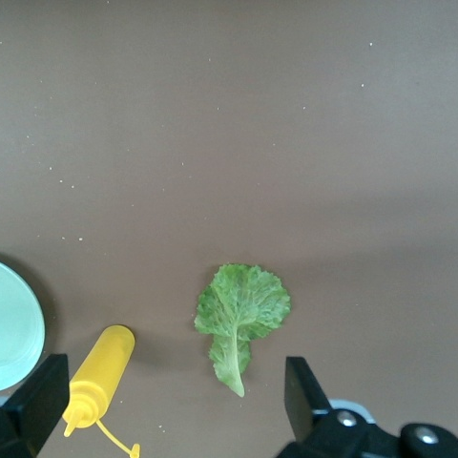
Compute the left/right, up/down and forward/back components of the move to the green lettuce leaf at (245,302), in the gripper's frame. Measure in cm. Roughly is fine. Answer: The fingertips will meet the green lettuce leaf at (245,302) after a gripper-frame move of 7 cm right, 7 cm down and 30 cm forward.
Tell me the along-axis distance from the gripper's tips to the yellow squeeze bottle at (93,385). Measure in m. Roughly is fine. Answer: Approx. 0.19 m.
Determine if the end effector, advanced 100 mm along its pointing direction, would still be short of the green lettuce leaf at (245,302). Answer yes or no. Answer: yes
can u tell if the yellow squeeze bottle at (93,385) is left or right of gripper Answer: For the yellow squeeze bottle at (93,385), it's left.
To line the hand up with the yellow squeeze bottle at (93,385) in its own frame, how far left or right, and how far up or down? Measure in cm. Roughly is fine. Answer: The gripper should go 10 cm left and 12 cm down.
